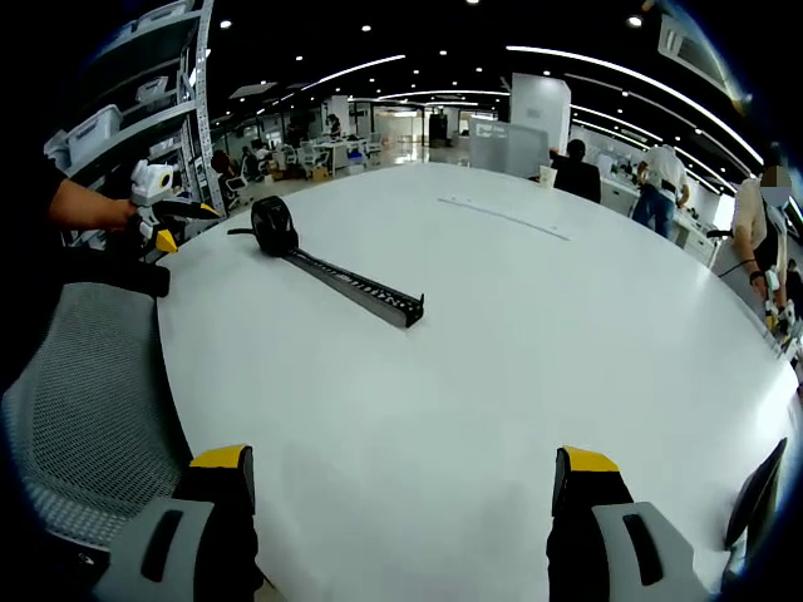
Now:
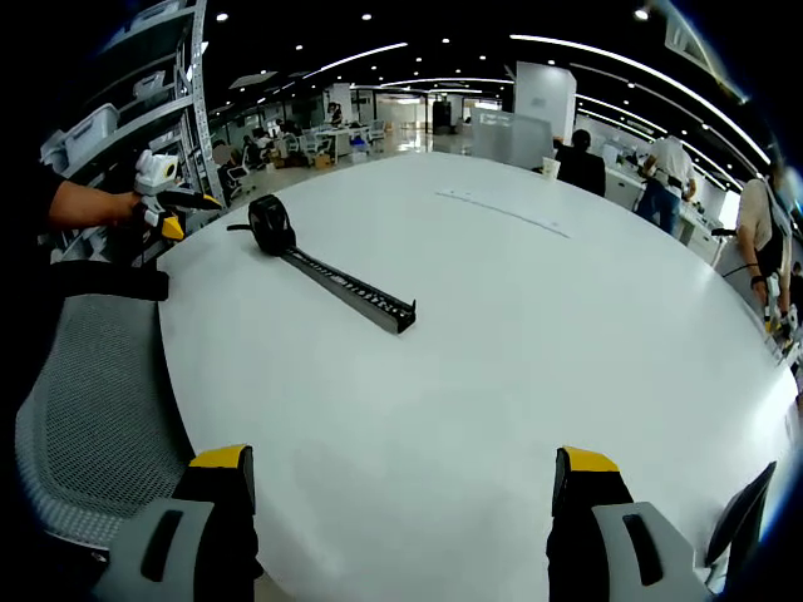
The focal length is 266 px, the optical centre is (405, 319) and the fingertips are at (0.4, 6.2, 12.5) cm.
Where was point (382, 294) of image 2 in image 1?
[388, 290]
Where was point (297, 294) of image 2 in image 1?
[301, 293]
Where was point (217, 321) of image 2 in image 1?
[217, 320]
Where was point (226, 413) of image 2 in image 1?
[223, 411]
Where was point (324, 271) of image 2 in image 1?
[328, 270]
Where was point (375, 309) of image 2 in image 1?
[382, 304]
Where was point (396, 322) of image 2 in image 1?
[404, 316]
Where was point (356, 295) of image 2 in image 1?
[362, 291]
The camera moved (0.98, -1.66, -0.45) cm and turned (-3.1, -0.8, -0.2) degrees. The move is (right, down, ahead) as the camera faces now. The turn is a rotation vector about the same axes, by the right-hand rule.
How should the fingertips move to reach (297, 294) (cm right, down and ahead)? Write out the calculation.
In image 1: (301, 293)
Lens distortion: small
Corrected for the turn = (301, 293) rotated by (3.1, 0.8, 0.2) degrees = (305, 278)
Shift in y = 278 - 294 = -16 px
Pixels from centre = 278 - 319 = -41 px
Depth = (focal length * move down - pixels from centre * move ahead) / shift = (266 * (-1.66) - (-41) * (-0.45)) / (-16) = (-441.56 - 18.45) / (-16) = -460.01 / (-16) = 28.8 cm
Right of the camera: about -12.3 cm
Down from the camera: about -2.9 cm
Offset = (right, down, depth) - fingertips = (-12.3, -2.9, 28.8) - (0.4, 6.2, 12.5) = (-12.7, -9.1, 16.3) cm
Between the fingers? no
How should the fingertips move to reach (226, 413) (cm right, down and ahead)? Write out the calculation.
In image 1: (223, 411)
Lens distortion: too large to triangulate
Depth by eye: about 17.9 cm
Right of the camera: about -15.2 cm
Down from the camera: about 8.0 cm
Offset = (right, down, depth) - fingertips = (-15.2, 8.0, 17.9) - (0.4, 6.2, 12.5) = (-15.6, 1.8, 5.4) cm
Between the fingers? no
